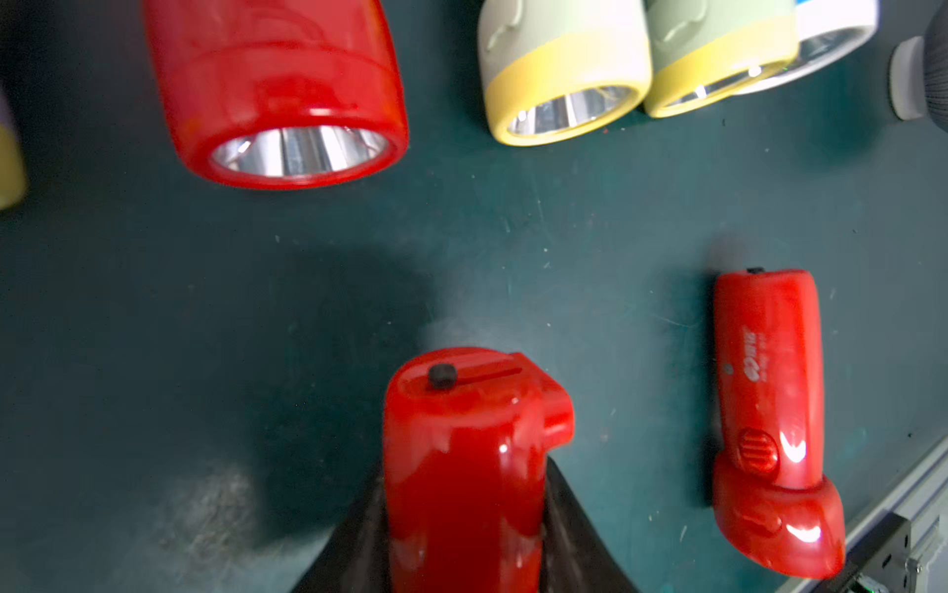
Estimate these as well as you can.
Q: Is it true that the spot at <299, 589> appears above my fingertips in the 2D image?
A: no
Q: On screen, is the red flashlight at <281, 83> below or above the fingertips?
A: above
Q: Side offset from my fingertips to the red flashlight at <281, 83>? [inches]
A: left 1.2 in
